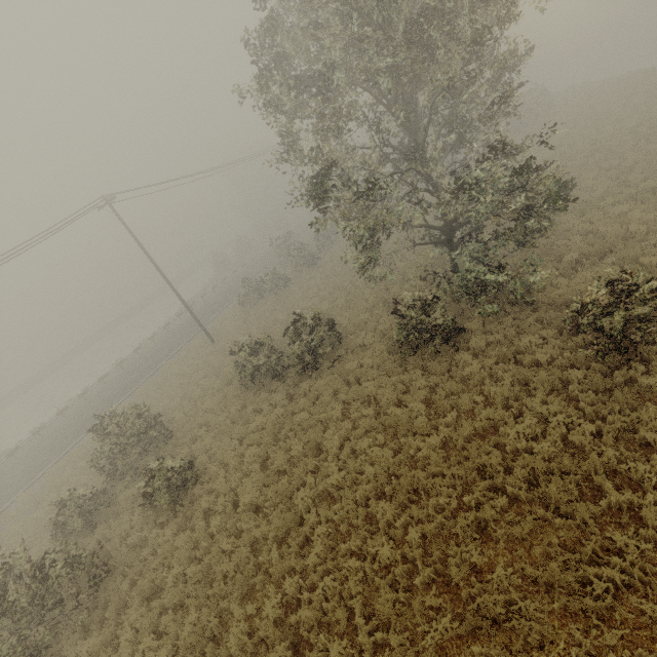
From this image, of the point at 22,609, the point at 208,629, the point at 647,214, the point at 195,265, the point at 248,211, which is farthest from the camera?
the point at 195,265

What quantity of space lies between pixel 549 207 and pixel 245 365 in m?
14.0

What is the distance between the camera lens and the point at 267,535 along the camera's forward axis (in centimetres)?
1001

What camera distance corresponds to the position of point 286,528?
9703mm

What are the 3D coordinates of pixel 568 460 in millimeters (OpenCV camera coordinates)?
(5521, 3038, 7566)

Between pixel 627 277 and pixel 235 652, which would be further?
pixel 627 277

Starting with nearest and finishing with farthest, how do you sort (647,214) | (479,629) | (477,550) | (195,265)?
(479,629)
(477,550)
(647,214)
(195,265)

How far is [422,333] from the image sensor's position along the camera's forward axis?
13164 mm

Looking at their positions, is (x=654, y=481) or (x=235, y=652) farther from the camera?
(x=235, y=652)

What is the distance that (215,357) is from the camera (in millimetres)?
23266

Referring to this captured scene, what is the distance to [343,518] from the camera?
952 cm

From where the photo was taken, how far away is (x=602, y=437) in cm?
812

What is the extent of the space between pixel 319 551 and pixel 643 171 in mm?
23476

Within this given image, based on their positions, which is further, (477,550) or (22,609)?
(22,609)

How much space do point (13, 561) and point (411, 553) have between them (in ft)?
39.0

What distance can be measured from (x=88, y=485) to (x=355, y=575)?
631 inches

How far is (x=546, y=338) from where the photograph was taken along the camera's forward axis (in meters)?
11.2

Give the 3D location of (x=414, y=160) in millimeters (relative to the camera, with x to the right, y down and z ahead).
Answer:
(3088, -6047, 11836)

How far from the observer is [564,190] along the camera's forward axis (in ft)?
45.0

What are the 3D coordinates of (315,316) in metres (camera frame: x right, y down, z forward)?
(-0.58, -0.54, 14.96)
